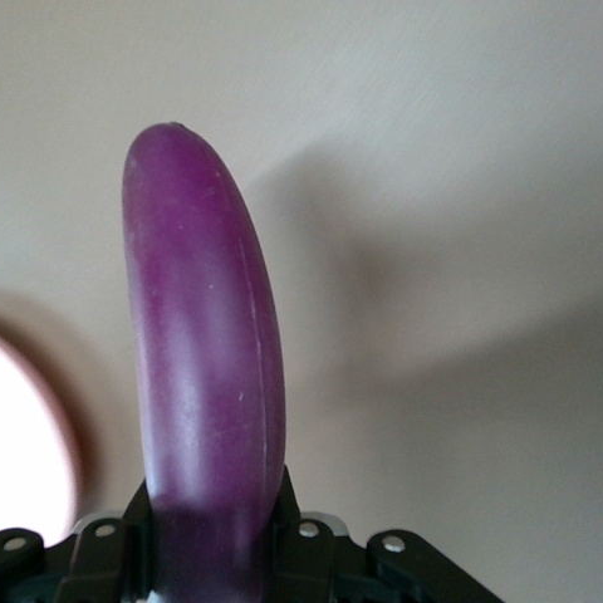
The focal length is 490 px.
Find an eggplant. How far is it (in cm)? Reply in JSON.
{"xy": [210, 373], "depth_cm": 11.4}
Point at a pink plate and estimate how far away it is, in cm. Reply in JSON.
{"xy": [14, 451], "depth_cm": 34.5}
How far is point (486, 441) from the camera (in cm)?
22.7
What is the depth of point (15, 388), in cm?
32.6
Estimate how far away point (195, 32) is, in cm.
22.6
